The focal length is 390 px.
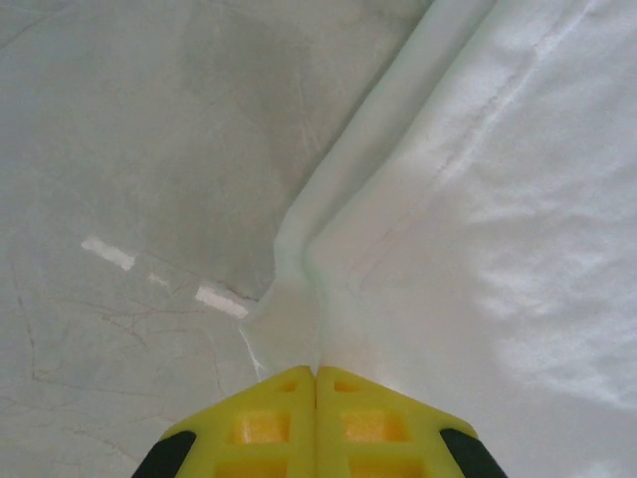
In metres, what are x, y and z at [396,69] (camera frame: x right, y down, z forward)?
(0.021, -0.043, 0.098)

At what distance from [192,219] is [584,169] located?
4.57 inches

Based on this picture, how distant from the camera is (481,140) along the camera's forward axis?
108 mm

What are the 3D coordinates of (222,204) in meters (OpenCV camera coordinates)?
(-0.024, -0.009, 0.104)

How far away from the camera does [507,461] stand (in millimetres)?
164

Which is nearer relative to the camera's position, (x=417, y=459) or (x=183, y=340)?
(x=417, y=459)

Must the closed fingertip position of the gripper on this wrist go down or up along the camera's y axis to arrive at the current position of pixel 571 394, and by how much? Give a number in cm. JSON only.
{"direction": "down", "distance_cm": 2.7}

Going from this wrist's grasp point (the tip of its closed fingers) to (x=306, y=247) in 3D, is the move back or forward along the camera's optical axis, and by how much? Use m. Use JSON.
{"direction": "forward", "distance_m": 0.019}

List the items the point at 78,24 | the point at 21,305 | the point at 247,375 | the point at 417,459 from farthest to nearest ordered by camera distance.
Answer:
1. the point at 247,375
2. the point at 21,305
3. the point at 78,24
4. the point at 417,459

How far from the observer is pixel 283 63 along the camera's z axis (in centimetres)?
9.3

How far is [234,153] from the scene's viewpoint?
0.326 ft

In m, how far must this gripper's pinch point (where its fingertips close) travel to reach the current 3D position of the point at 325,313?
0.03

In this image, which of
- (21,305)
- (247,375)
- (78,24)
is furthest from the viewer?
(247,375)

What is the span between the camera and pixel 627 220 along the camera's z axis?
0.414 feet

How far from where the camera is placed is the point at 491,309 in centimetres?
13.1

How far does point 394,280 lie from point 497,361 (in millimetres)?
56

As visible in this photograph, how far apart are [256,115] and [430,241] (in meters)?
0.06

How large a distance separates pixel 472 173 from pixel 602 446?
0.488 ft

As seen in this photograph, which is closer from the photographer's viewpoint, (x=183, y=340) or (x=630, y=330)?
(x=183, y=340)

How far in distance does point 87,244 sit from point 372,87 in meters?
0.09

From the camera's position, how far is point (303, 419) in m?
0.07

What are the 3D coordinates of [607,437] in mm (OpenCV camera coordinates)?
(128, 86, 168)

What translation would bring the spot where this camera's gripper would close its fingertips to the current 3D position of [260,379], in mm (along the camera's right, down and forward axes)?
(-18, 10, 34)

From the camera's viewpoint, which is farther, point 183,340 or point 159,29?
point 183,340

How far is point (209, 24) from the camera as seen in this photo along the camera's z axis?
8.8 cm

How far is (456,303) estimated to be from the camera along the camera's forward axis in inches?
5.04

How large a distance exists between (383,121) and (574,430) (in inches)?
6.18
